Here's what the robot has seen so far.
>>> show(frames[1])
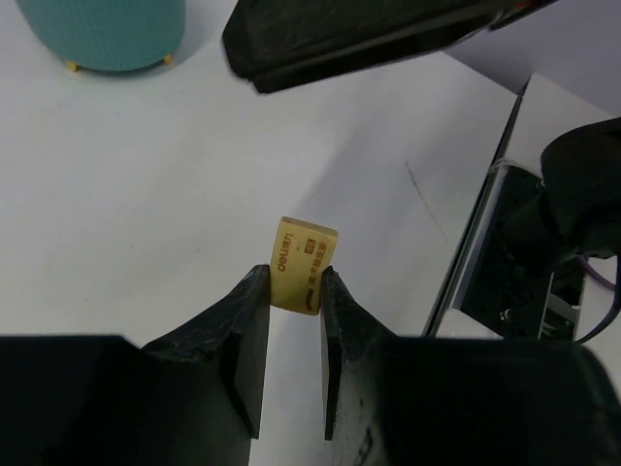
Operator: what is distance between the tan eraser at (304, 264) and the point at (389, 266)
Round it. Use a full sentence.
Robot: distance from the tan eraser at (304, 264) to the point at (389, 266) is roughly 22 cm
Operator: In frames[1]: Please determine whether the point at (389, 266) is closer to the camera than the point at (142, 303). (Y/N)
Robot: N
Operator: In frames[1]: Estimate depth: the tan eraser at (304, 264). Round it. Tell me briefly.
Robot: The tan eraser at (304, 264) sits 14 cm from the camera.
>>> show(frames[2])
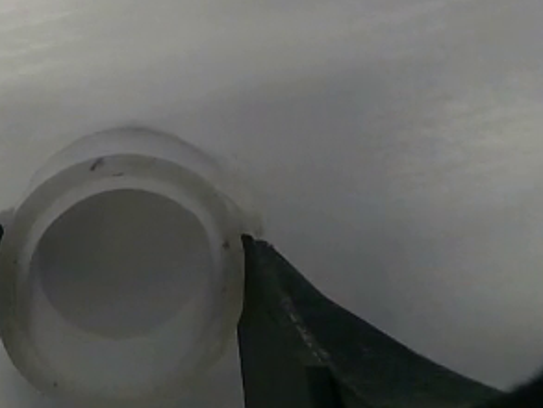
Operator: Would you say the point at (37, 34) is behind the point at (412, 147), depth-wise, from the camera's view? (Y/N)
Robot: N
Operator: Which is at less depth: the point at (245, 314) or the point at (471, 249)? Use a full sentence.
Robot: In this photo, of the point at (245, 314) and the point at (471, 249), the one closer to the camera is the point at (245, 314).
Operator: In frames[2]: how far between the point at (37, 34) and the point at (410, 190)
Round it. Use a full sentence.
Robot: The distance from the point at (37, 34) to the point at (410, 190) is 8 cm.
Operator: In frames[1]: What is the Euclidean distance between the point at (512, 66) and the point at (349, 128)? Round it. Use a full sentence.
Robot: A string stretched from the point at (512, 66) to the point at (349, 128) would measure 30 cm.
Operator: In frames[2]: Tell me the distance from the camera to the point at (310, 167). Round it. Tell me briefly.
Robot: The camera depth at the point at (310, 167) is 15 cm.
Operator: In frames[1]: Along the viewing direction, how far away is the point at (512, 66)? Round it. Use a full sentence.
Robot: The distance from the camera to the point at (512, 66) is 53 cm.
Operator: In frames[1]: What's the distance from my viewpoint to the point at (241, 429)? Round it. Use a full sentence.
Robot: Seen from the camera, the point at (241, 429) lies at a depth of 9 cm.
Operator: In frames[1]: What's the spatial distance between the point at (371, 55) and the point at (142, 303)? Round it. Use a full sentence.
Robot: As the crow flies, the point at (371, 55) to the point at (142, 303) is 25 cm.
